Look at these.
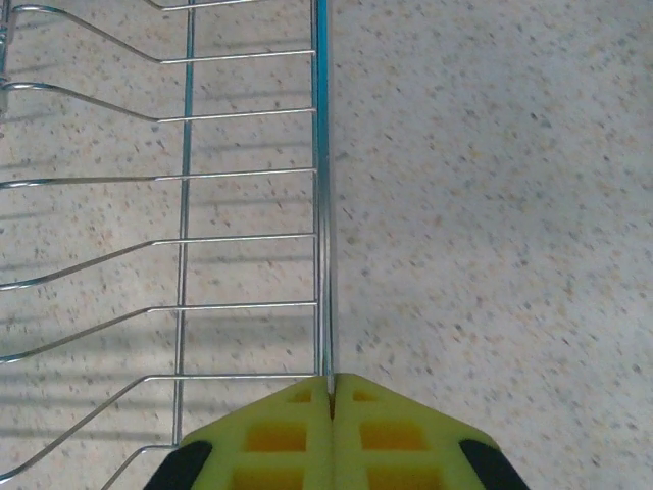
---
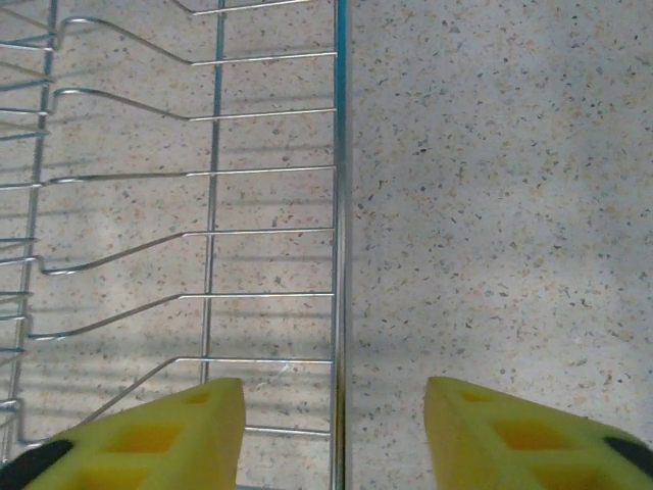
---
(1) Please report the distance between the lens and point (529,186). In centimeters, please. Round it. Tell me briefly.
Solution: The camera sees point (529,186) at a depth of 20 centimetres.
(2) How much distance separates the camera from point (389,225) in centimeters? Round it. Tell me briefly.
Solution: Point (389,225) is at a depth of 21 centimetres.
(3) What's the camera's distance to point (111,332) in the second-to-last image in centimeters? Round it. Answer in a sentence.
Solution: The estimated depth of point (111,332) in the second-to-last image from the camera is 21 centimetres.
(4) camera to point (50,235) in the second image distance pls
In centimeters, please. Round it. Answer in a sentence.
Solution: Point (50,235) in the second image appears at a camera distance of 25 centimetres.
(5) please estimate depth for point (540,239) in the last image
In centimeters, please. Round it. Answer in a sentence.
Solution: The estimated depth of point (540,239) in the last image from the camera is 19 centimetres.
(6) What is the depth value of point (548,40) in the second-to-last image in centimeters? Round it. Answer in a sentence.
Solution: From where the picture was taken, point (548,40) in the second-to-last image is about 20 centimetres away.
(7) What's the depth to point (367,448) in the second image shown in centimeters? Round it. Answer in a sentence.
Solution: The z-distance from the camera to point (367,448) in the second image shown is 19 centimetres.
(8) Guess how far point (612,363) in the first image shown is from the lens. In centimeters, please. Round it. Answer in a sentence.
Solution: Point (612,363) in the first image shown has a depth from the camera of 18 centimetres.
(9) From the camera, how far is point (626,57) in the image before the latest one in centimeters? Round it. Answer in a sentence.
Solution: Point (626,57) in the image before the latest one sits 19 centimetres from the camera.
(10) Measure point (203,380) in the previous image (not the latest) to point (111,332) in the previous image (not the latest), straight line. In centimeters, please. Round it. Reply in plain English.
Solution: Straight-line distance, point (203,380) in the previous image (not the latest) to point (111,332) in the previous image (not the latest): 6 centimetres.
